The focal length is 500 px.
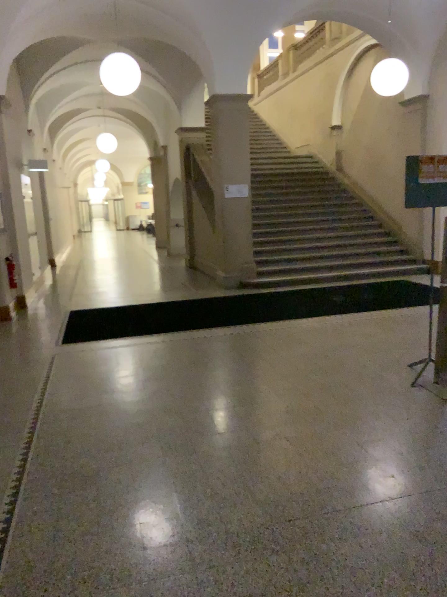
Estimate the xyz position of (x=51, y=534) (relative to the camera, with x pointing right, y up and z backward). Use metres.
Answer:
(-0.81, -1.15, -2.36)

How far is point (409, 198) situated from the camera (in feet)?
12.7

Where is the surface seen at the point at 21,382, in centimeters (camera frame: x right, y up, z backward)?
(-180, -81, -443)

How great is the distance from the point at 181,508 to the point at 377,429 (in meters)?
1.44

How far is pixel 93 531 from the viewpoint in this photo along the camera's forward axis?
7.77 feet

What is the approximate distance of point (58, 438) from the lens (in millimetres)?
3346

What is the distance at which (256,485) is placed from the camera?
2.69 metres

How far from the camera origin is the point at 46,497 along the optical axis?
268cm

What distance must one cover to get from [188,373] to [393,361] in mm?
1860

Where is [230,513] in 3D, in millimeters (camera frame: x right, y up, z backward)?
(40, -1094, -2461)

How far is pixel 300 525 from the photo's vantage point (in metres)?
2.36

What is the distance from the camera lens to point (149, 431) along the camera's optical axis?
3389mm

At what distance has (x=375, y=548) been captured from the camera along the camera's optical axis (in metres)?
2.19

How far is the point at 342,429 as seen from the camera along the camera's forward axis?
3293 millimetres

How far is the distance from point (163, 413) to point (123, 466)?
2.48ft

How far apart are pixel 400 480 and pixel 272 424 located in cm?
97

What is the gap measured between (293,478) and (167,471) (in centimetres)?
72
